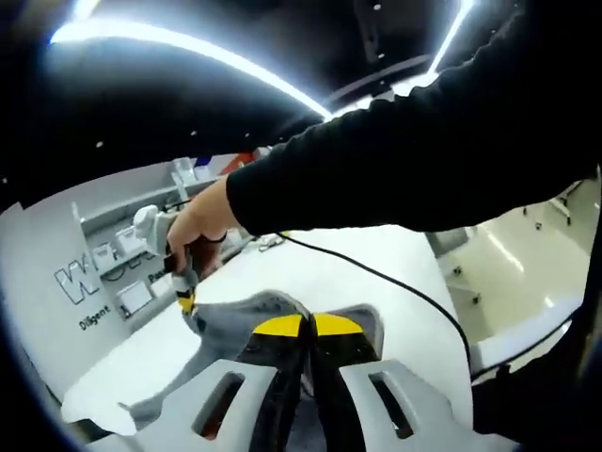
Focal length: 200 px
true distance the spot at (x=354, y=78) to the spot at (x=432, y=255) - 518.7 centimetres
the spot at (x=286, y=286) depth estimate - 47.4 centimetres
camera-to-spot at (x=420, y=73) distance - 327.3 centimetres
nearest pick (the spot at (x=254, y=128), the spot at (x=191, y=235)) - the spot at (x=191, y=235)
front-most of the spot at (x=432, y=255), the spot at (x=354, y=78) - the spot at (x=432, y=255)
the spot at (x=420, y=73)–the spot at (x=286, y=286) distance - 568.0 centimetres
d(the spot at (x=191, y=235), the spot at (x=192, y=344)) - 31.5 centimetres
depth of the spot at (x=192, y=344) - 35.9 centimetres
